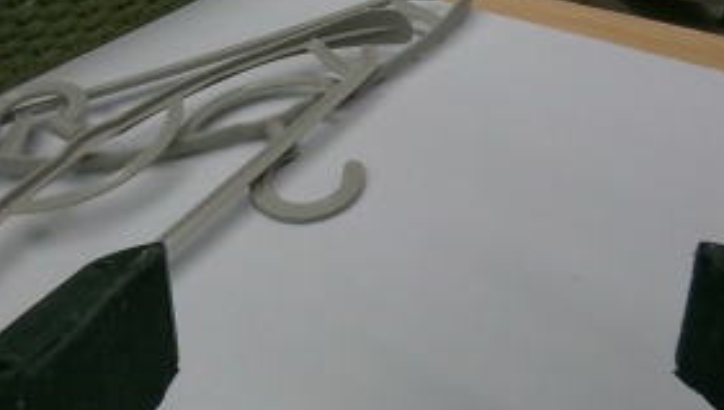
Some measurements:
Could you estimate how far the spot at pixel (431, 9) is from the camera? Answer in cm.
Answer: I'd estimate 45.6 centimeters.
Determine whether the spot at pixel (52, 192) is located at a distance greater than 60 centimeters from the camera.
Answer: no
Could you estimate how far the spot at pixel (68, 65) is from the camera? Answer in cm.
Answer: Approximately 44.1 centimeters.
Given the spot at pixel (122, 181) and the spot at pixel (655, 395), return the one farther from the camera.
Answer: Probably the spot at pixel (122, 181).
